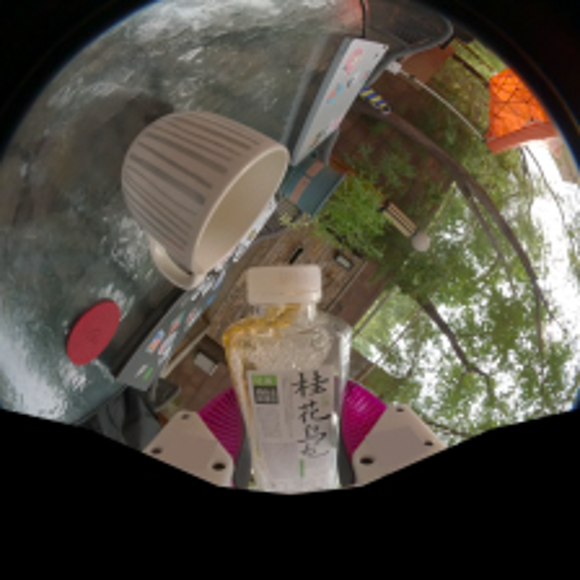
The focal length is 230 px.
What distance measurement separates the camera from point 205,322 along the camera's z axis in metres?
3.387

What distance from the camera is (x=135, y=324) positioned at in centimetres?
26.9

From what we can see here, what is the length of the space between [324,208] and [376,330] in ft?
10.892

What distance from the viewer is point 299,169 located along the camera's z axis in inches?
18.29

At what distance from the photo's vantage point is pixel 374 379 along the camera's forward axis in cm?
360.1

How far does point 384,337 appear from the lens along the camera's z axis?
344.6 centimetres

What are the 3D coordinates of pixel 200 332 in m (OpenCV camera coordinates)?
(-1.355, 0.657, 3.147)

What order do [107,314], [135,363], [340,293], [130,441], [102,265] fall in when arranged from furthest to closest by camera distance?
1. [340,293]
2. [130,441]
3. [135,363]
4. [107,314]
5. [102,265]

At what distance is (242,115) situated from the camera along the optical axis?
0.177 m

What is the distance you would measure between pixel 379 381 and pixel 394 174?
10.990 feet

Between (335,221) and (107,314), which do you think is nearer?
(107,314)

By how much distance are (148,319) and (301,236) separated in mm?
3059

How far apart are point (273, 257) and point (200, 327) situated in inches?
60.26

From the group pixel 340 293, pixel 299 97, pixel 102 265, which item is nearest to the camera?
pixel 102 265

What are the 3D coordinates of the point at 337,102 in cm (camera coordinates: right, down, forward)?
(8.5, -34.3, 30.0)

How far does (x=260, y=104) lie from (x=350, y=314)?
3.413 metres

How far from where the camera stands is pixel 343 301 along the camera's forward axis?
3379 millimetres

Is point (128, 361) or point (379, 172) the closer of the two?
point (128, 361)

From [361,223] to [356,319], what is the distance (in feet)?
10.146

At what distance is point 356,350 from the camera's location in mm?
3541

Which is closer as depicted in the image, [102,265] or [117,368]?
[102,265]

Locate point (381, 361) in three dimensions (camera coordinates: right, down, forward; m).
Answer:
(1.557, 1.250, 3.543)

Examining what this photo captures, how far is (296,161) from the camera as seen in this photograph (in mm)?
409
